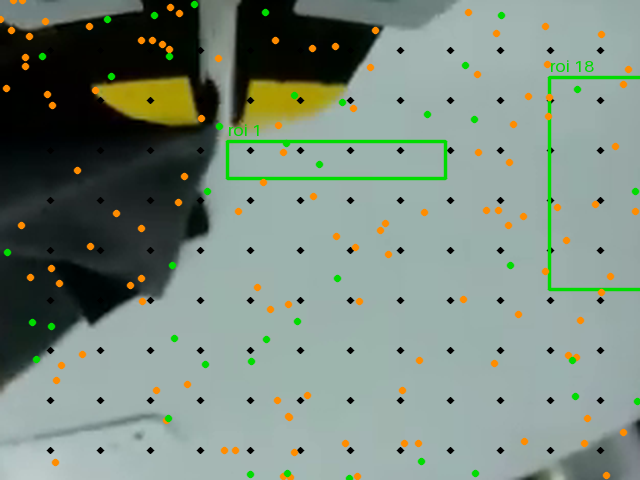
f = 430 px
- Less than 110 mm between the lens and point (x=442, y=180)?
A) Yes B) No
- B
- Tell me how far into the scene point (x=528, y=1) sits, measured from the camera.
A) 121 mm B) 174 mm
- B
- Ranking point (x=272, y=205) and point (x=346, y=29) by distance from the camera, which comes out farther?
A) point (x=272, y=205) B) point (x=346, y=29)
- A
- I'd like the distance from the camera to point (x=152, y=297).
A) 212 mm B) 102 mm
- A
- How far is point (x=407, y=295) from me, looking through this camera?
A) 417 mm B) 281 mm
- B
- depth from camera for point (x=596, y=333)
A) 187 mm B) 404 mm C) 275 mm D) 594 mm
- B
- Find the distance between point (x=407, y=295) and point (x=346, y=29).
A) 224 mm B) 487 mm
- A
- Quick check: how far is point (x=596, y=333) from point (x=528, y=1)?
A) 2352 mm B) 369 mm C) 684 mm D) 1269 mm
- B
